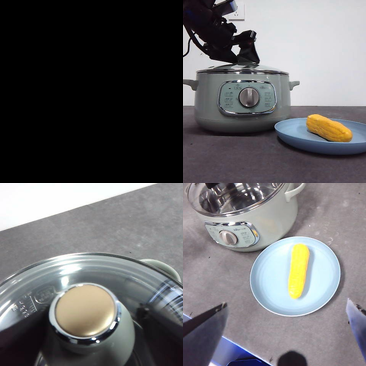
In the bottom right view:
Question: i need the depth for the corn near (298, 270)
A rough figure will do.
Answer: Roughly 36cm

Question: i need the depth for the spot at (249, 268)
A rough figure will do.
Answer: Roughly 44cm

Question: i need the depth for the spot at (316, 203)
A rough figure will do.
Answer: Roughly 50cm

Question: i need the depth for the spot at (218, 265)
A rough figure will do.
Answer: Roughly 47cm

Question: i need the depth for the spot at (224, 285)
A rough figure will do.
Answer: Roughly 44cm

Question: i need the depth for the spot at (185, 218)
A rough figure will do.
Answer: Roughly 61cm

